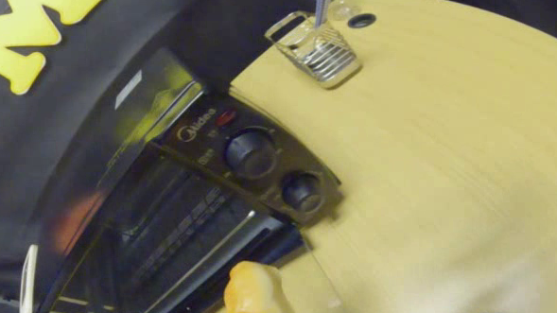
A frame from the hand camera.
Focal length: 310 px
> how far between the electric oven seen at <162, 244> and pixel <171, 8>
1. 126 millimetres
2. 536 millimetres
3. 61 millimetres
4. 260 millimetres
2
> how far between pixel <270, 213> and pixel <265, 178>
1. 132 millimetres
2. 52 millimetres
3. 83 millimetres
4. 210 millimetres
2
> how far between pixel <465, 243> and pixel <287, 119>
1. 300 millimetres
2. 157 millimetres
1
> how far between pixel <239, 131> and pixel <234, 99>
1. 14 millimetres
2. 27 millimetres
3. 8 millimetres
4. 4 millimetres
2
